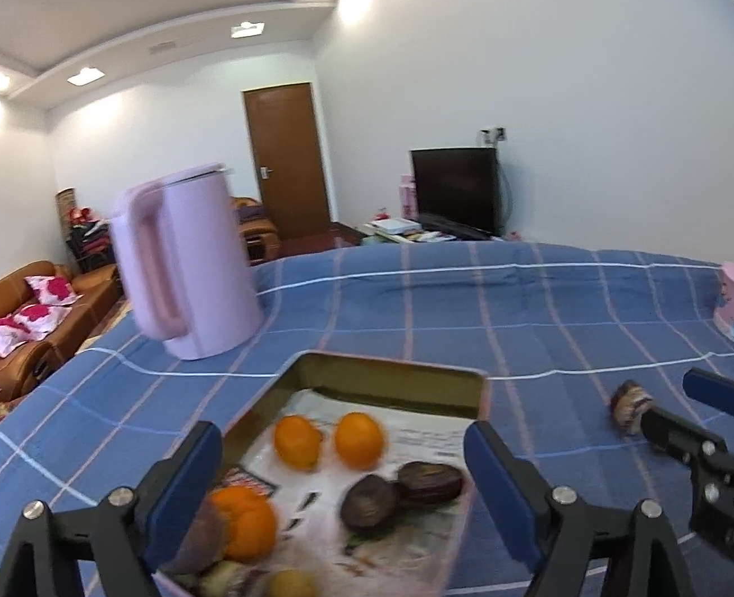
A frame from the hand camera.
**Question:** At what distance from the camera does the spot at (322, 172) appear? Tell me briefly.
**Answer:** Roughly 422.2cm.

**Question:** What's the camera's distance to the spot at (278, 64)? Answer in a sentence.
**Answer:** I'd estimate 351.6cm.

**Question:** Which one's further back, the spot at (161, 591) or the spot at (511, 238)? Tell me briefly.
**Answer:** The spot at (511, 238), I'd say.

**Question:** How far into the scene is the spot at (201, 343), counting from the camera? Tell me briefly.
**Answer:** Depth: 36.0cm.

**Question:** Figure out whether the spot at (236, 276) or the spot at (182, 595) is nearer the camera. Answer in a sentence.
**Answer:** The nearer one is the spot at (182, 595).

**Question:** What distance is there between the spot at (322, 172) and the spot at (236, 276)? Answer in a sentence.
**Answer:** It comes to 418.4cm.

